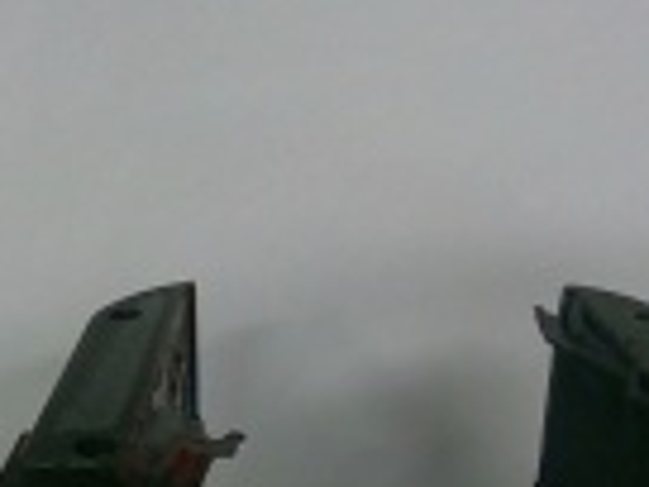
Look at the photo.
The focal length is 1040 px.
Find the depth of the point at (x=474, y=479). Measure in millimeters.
In camera coordinates, the point at (x=474, y=479) has a depth of 151 millimeters.
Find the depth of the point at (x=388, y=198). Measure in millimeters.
In camera coordinates, the point at (x=388, y=198) has a depth of 174 millimeters.
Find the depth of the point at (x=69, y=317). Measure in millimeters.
In camera coordinates, the point at (x=69, y=317) has a depth of 165 millimeters.
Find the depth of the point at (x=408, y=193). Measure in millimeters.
In camera coordinates, the point at (x=408, y=193) has a depth of 175 millimeters.
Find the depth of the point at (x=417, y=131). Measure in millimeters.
In camera coordinates, the point at (x=417, y=131) has a depth of 180 millimeters.
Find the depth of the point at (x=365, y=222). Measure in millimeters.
In camera coordinates, the point at (x=365, y=222) has a depth of 172 millimeters.
